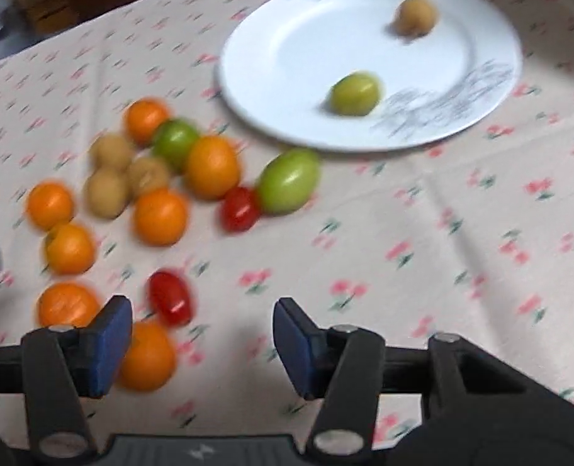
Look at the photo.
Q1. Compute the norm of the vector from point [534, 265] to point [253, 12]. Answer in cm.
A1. It comes to 27.5 centimeters.

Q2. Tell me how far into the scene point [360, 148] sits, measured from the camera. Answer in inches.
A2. 9.5 inches or so.

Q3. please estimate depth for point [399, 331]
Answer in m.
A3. It's roughly 0.191 meters from the lens.

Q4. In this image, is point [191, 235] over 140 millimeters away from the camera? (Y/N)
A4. Y

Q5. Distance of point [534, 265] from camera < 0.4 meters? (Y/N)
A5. Y

